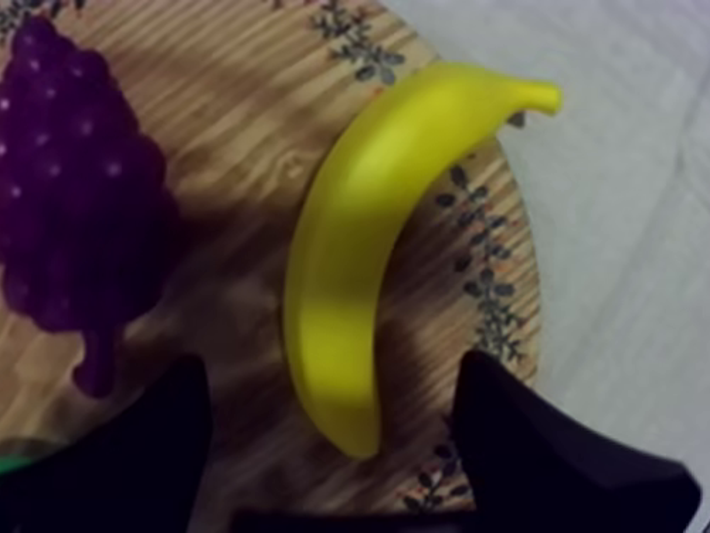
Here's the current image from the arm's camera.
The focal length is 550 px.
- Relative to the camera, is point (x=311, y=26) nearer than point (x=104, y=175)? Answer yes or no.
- No
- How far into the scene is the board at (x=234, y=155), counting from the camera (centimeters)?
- About 20.5 cm
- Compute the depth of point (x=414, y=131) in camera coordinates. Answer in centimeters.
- About 17.0 cm
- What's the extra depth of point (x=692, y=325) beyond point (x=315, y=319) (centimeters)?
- About 5.2 cm
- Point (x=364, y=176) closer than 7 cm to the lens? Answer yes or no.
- No
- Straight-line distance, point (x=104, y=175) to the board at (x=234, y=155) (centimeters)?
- About 5.7 cm
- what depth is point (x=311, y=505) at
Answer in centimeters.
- About 22.0 cm
